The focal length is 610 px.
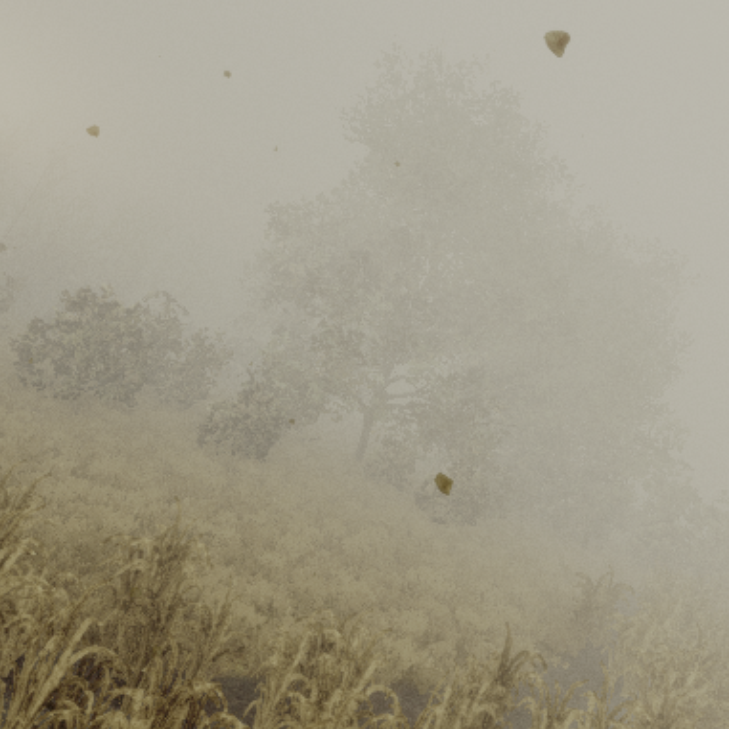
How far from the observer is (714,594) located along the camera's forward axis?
18.7m

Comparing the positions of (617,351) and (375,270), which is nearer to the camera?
(375,270)

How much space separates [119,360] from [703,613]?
18400mm

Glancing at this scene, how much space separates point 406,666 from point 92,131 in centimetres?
849

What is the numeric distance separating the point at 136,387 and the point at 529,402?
16.2m

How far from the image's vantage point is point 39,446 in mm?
13486

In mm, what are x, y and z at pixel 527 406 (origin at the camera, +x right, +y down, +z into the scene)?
(7510, 1866, 27332)

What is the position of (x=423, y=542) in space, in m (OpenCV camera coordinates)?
(1.71, 4.72, 16.82)

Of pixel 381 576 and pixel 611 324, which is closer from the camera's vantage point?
pixel 381 576

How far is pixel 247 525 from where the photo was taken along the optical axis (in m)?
12.6

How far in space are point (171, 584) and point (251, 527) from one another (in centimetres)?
489

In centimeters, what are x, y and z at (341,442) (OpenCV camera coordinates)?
(-93, 382, 3146)

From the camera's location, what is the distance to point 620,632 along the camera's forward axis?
1271 centimetres

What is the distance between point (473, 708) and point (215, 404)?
14.7 m

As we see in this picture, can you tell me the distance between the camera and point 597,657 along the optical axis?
14.2 meters

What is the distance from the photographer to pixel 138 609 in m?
7.65

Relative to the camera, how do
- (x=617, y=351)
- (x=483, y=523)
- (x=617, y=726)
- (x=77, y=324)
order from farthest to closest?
(x=617, y=351)
(x=483, y=523)
(x=77, y=324)
(x=617, y=726)

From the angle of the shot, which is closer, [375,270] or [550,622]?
[550,622]

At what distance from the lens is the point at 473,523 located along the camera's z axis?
2235 centimetres

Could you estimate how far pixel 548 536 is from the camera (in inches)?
981

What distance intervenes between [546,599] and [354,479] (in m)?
8.82

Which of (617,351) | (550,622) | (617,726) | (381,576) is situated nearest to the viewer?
(617,726)
